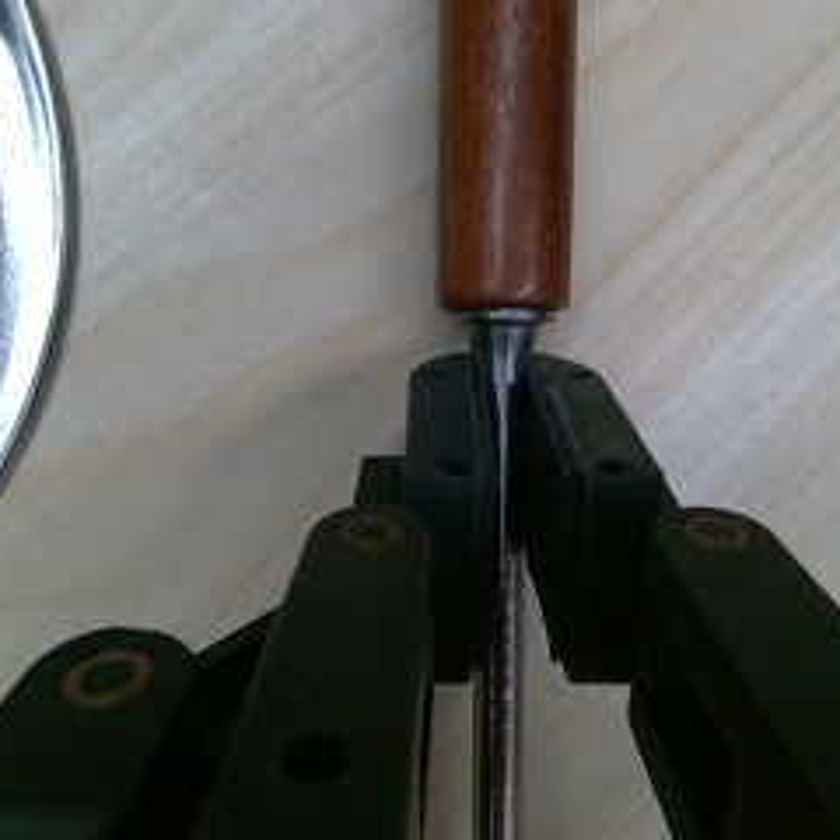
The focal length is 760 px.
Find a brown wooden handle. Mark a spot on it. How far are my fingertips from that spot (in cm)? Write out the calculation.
Where the fingertips would meet: at (516, 433), depth ≈ 11.2 cm
Brown wooden handle: at (505, 75), depth ≈ 8.3 cm
Forward = object depth - fingertip depth = 8.3 - 11.2 = -2.9 cm
Right of the fingertips ≈ -0.4 cm
Down from the fingertips ≈ -4.0 cm
Straight-line distance = sqrt(forward^2 + right^2 + down^2) = sqrt((-2.9)^2 + (-0.4)^2 + (-4.0)^2) = 5.0 cm
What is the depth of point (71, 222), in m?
0.10
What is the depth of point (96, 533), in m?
0.11
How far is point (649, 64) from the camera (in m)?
0.11
